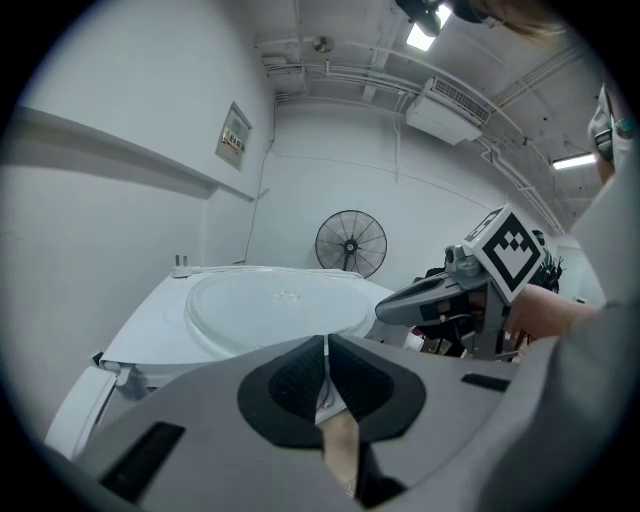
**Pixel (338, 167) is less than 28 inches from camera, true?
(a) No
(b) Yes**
(a)

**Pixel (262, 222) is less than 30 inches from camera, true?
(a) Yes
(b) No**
(b)

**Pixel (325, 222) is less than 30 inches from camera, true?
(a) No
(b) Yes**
(a)

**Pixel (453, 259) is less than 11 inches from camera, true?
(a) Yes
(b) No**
(a)

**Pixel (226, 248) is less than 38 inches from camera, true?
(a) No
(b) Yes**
(a)

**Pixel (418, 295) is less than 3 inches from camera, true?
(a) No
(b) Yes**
(a)

